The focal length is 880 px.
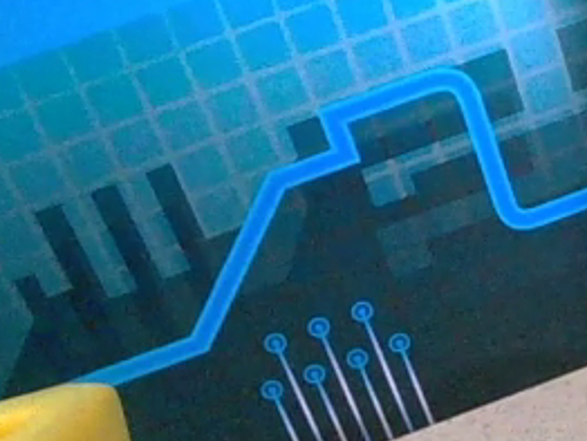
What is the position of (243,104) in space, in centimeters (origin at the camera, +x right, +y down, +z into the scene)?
(-3.5, -8.6, 65.0)

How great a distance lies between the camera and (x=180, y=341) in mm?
728

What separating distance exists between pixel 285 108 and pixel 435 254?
16.8 centimetres

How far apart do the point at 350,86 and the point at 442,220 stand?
132mm

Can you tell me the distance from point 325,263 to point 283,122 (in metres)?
0.120

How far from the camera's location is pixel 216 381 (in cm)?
74.3

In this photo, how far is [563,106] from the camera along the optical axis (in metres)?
0.646

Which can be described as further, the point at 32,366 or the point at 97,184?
the point at 32,366

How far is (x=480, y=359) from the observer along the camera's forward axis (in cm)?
73.4

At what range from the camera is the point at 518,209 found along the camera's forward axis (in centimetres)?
68.1

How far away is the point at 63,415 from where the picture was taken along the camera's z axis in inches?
3.56

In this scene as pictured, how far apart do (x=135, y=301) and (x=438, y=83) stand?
28.7 cm

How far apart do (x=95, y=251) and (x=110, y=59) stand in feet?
0.492

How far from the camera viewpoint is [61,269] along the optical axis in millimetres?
705

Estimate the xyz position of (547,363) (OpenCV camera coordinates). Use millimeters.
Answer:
(216, 123, 736)

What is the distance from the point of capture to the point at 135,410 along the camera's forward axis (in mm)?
754

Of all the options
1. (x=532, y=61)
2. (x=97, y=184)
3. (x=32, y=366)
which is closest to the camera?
(x=532, y=61)

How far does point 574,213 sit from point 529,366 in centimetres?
14.2

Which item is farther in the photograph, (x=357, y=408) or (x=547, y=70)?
(x=357, y=408)

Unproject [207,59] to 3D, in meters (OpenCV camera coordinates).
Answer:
(-0.060, -0.116, 0.638)

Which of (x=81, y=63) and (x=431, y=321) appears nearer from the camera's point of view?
(x=81, y=63)

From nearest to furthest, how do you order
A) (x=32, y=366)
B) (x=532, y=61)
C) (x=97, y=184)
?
(x=532, y=61) < (x=97, y=184) < (x=32, y=366)

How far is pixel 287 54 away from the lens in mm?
635
